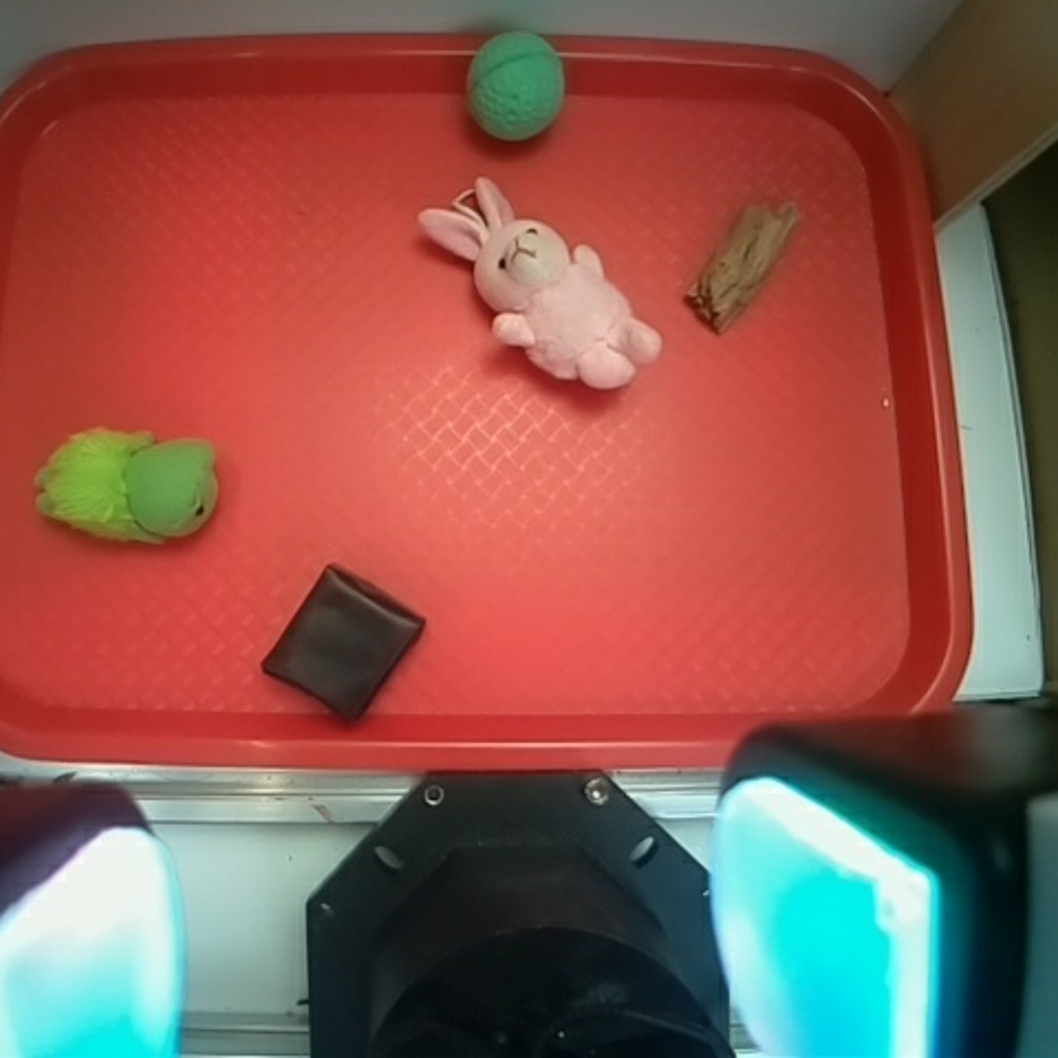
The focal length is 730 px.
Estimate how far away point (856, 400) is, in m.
0.30
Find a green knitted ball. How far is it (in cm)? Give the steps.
Location: (512, 82)
Endpoints: (468, 85), (565, 85)
Size in pixels = 565 - 468 = 97 px
Real size ≈ 4.0 cm
Distance from the camera = focal length * real size / size in pixels = 730 * 4.0 / 97 = 30.1 cm
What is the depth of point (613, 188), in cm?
30.8
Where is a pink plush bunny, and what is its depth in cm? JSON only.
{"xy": [545, 289], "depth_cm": 27.8}
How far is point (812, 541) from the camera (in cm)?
29.9
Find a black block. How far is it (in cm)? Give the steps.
Location: (342, 640)
Endpoints: (310, 695), (380, 591)
Size in pixels = sqrt((380 - 310)^2 + (695 - 591)^2) = 125 px
Real size ≈ 4.6 cm
Distance from the camera = focal length * real size / size in pixels = 730 * 4.6 / 125 = 26.9 cm
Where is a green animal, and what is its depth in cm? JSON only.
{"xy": [131, 488], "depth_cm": 26.9}
